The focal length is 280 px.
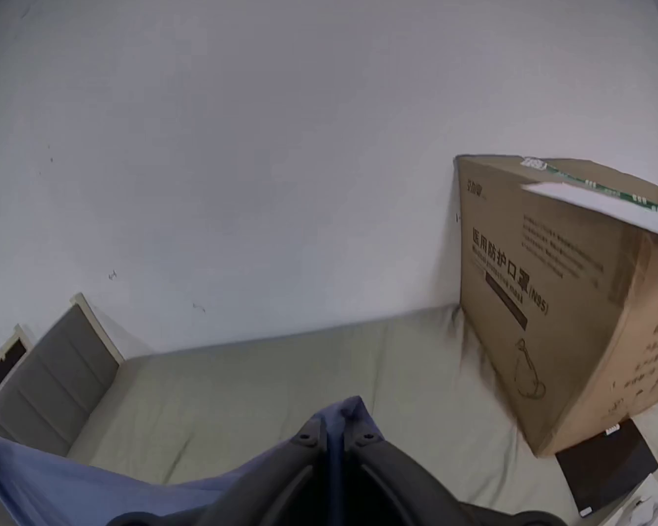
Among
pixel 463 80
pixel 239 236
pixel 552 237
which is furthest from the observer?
pixel 239 236

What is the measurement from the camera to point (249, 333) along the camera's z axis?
0.999 m

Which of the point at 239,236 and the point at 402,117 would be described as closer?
the point at 402,117

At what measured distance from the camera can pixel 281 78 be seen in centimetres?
64.9

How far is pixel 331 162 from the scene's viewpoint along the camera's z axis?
2.461 feet

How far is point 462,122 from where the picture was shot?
2.229 ft

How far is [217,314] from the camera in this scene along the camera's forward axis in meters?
0.968

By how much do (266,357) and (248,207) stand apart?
0.491 meters

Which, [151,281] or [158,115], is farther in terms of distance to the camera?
[151,281]

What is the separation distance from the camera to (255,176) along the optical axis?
767mm

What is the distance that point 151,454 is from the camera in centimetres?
56.8

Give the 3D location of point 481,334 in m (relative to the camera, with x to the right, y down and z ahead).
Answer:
(0.460, 0.200, 0.738)

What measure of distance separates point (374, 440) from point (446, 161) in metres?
0.811

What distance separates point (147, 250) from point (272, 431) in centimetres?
73.6

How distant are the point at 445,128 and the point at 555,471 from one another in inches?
34.84

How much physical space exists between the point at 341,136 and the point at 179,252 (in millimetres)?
631

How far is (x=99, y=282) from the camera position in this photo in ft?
3.005

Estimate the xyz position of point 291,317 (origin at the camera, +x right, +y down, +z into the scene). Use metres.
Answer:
(-0.133, 0.191, 0.965)

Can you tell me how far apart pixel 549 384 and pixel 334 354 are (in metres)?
0.607

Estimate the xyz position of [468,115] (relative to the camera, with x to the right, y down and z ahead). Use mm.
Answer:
(385, -432, 666)

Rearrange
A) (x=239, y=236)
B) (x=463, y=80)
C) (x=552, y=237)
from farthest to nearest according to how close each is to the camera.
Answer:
(x=239, y=236) > (x=463, y=80) > (x=552, y=237)

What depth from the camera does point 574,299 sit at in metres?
0.329
